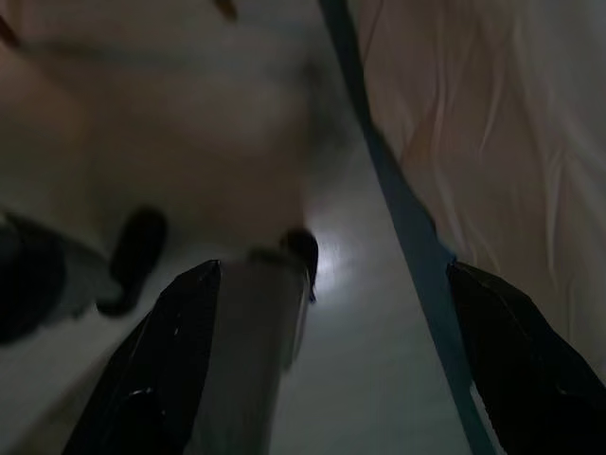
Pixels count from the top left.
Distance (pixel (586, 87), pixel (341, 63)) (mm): 464
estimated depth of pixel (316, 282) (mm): 643
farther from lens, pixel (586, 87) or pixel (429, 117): pixel (429, 117)
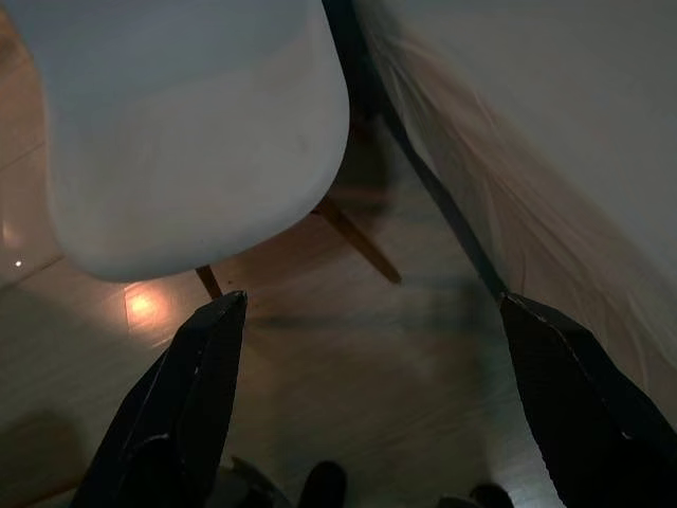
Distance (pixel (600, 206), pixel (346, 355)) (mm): 583
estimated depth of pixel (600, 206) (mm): 313
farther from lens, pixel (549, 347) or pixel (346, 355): pixel (346, 355)
